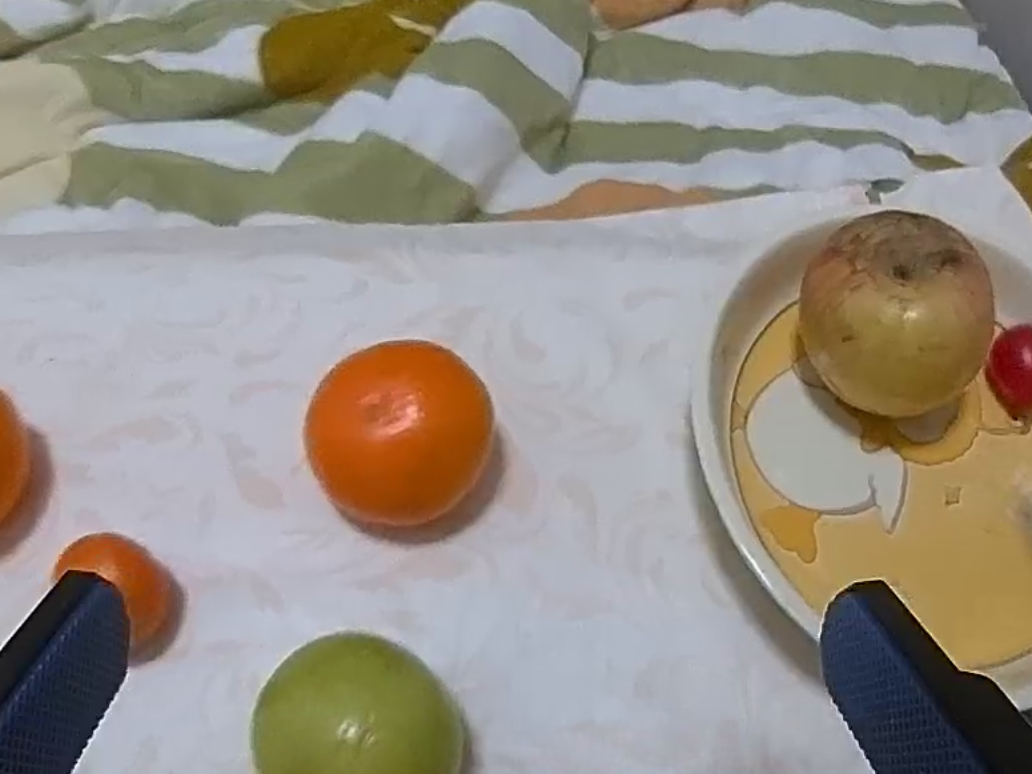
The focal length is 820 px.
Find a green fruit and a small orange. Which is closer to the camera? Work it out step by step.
Green fruit: at (354, 737), depth: about 17.7 cm
Small orange: at (400, 424), depth: about 23.5 cm
Comparison: 17.7 < 23.5
Closer to the camera: green fruit
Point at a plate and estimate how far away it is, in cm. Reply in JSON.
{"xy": [1020, 538], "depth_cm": 24.6}
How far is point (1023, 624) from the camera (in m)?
0.23
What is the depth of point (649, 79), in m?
0.72
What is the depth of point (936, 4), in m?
0.78
